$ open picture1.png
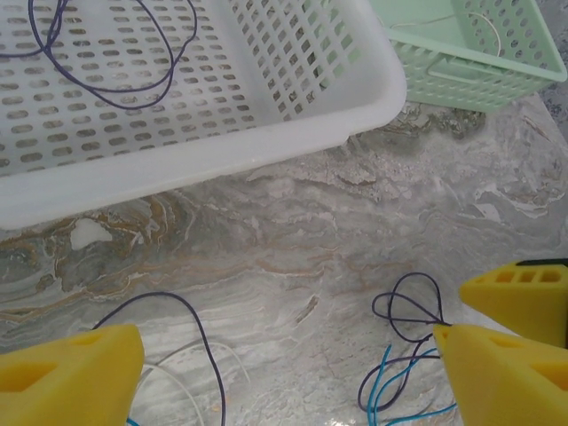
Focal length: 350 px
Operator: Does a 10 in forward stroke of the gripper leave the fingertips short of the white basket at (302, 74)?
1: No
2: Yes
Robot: 1: No
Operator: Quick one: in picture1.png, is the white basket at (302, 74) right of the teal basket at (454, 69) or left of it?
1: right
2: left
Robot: 2: left
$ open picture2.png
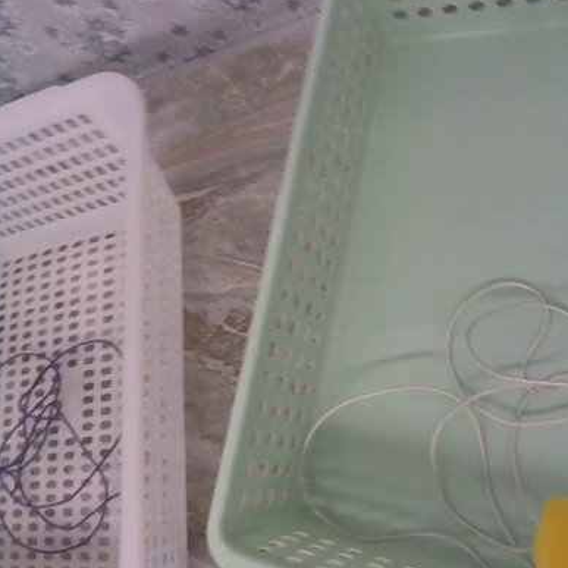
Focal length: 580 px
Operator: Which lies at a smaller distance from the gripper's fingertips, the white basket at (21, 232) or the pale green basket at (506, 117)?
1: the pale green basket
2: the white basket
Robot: 1: the pale green basket
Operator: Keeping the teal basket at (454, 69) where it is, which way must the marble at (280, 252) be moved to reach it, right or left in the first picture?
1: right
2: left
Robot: 1: right
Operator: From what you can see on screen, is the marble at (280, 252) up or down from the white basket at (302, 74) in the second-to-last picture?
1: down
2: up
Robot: 1: down
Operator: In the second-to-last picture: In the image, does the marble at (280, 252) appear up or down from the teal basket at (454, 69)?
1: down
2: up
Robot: 1: down
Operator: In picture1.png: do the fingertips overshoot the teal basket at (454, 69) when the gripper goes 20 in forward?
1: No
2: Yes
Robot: 2: Yes
